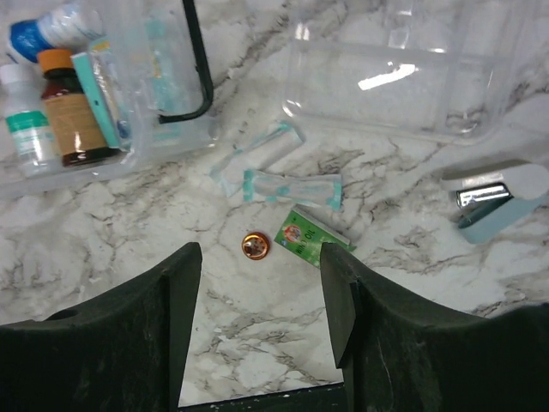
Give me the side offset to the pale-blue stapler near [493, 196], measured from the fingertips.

16.4 cm to the right

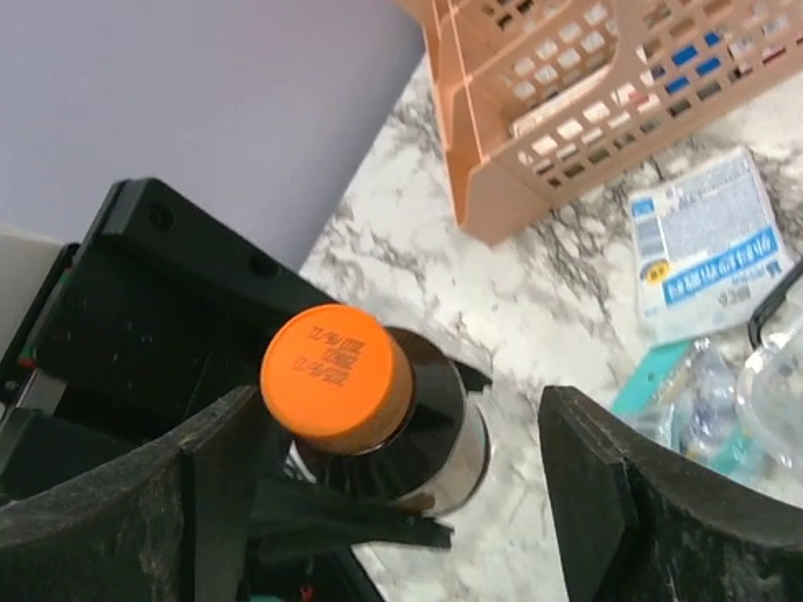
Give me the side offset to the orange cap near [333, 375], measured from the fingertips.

1.2 cm to the left

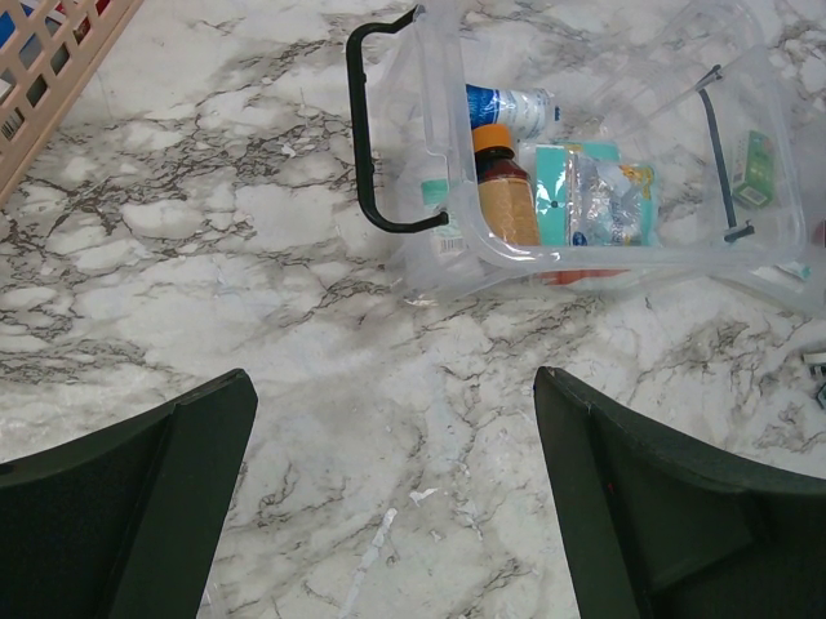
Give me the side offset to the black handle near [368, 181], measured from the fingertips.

1.5 cm to the left

